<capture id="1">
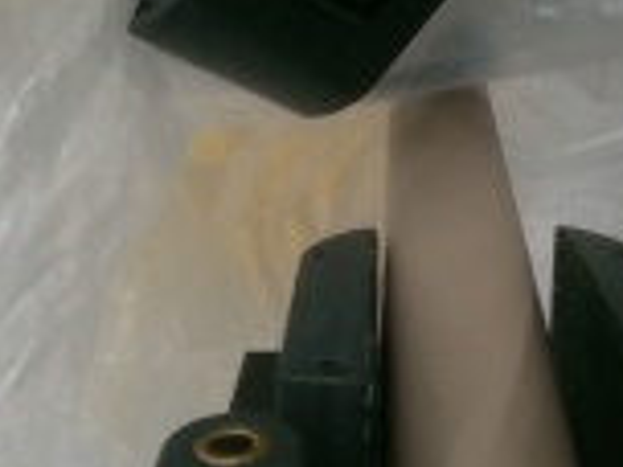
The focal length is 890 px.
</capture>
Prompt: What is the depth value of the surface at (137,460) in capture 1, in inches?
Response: 6.8 inches

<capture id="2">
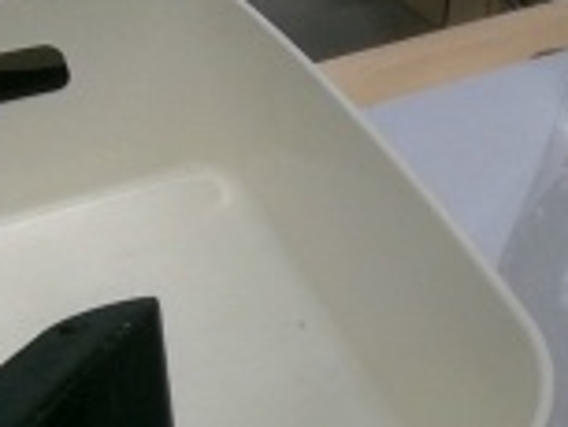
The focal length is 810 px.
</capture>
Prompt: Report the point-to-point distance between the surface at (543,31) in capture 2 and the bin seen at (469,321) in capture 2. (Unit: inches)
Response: 15.4 inches

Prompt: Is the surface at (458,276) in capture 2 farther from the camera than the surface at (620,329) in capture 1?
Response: Yes

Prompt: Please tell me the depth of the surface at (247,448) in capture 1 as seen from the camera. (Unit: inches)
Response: 2.8 inches

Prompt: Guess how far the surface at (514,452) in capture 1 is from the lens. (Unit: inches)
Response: 2.9 inches

